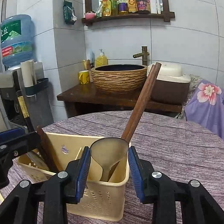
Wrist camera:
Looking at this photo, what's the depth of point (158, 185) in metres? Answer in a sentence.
The z-distance from the camera to point (158, 185) is 0.067 m.
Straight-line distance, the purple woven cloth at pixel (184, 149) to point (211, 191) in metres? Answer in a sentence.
A straight line from the purple woven cloth at pixel (184, 149) to point (211, 191) would be 0.152 m long.
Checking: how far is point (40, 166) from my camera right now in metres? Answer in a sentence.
The depth at point (40, 166) is 0.160 m.
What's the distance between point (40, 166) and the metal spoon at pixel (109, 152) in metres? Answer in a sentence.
The actual distance between point (40, 166) and the metal spoon at pixel (109, 152) is close to 0.117 m.
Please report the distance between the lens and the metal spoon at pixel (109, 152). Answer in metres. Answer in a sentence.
The range from the camera to the metal spoon at pixel (109, 152) is 0.124 m.
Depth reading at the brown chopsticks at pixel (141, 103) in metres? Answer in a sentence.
Relative to the camera, the brown chopsticks at pixel (141, 103) sit at a depth of 0.151 m.
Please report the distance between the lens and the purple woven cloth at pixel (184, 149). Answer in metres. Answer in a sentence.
The purple woven cloth at pixel (184, 149) sits 0.326 m from the camera.
